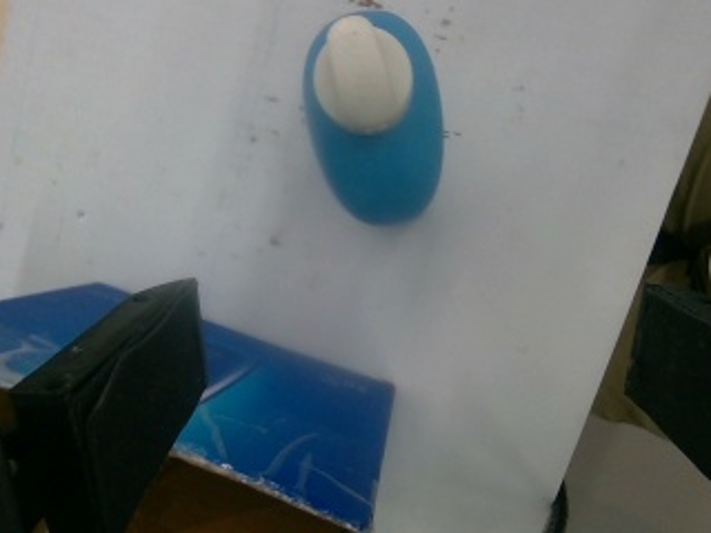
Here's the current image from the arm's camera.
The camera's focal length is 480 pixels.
Would you say the spot at pixel column 341, row 438 sits under 0.1 m away from the camera? (yes/no)
Answer: no
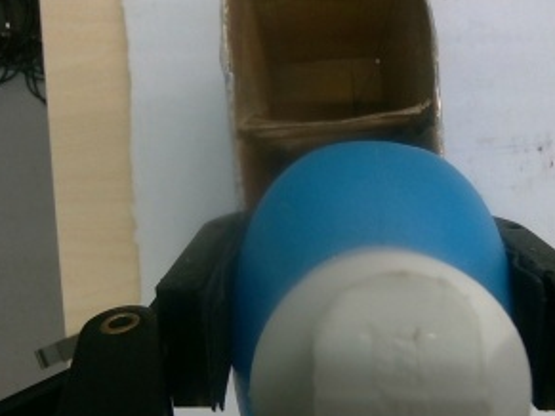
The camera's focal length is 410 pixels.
Would you say the spot at pixel column 349, row 25 sits under 0.2 m away from the camera? (yes/no)
Answer: no
